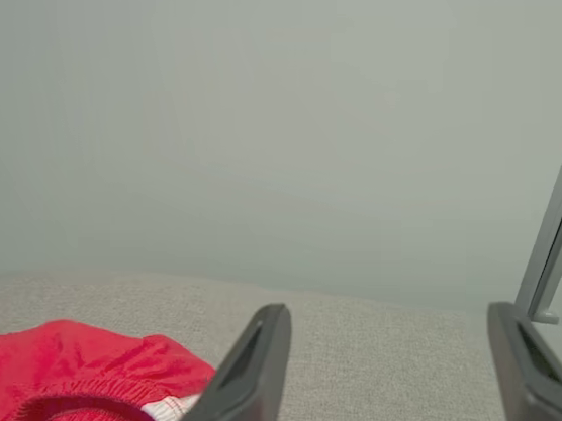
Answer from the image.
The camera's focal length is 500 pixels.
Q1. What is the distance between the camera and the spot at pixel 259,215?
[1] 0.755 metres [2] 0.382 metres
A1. [1] 0.755 metres

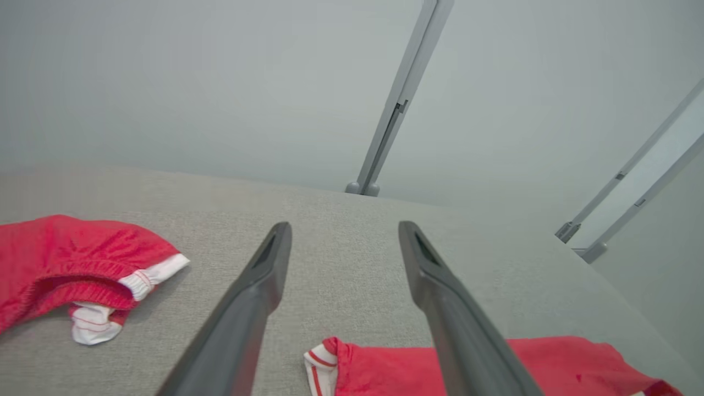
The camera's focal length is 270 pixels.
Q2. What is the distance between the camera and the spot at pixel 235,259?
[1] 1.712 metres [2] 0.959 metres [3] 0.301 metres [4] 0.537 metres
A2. [3] 0.301 metres

